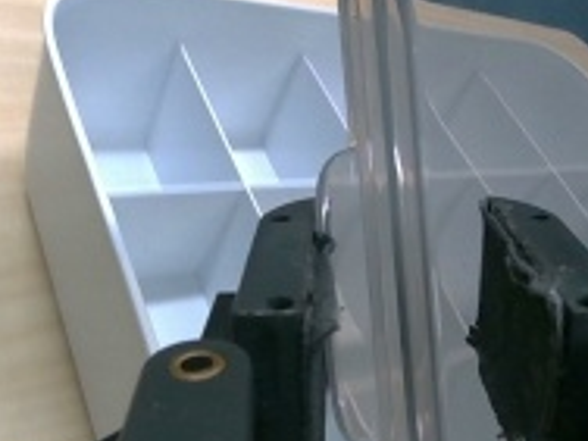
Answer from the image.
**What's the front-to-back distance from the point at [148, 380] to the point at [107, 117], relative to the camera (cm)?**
21.1 cm

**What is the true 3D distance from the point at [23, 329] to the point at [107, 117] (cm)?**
9.2 cm

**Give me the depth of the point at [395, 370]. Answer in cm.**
9.5 cm

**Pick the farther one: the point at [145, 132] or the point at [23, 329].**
The point at [145, 132]

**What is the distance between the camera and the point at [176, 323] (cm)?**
26.0 cm

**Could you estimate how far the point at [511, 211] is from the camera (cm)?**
10.0 cm

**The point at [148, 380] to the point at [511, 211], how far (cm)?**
5.9 cm

